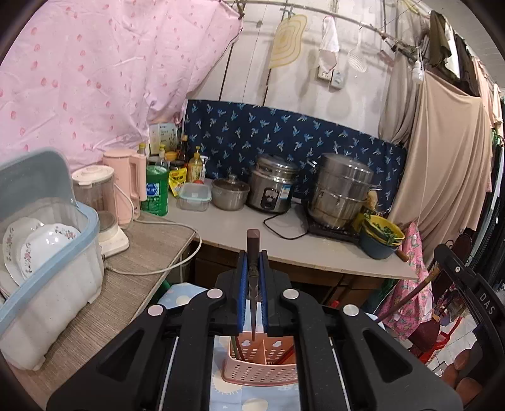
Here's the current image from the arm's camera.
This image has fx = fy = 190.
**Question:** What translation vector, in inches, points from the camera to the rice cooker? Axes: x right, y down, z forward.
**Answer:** (3.7, -3.3, 35.4)

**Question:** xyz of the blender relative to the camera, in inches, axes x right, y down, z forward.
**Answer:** (-17.2, 0.1, 17.1)

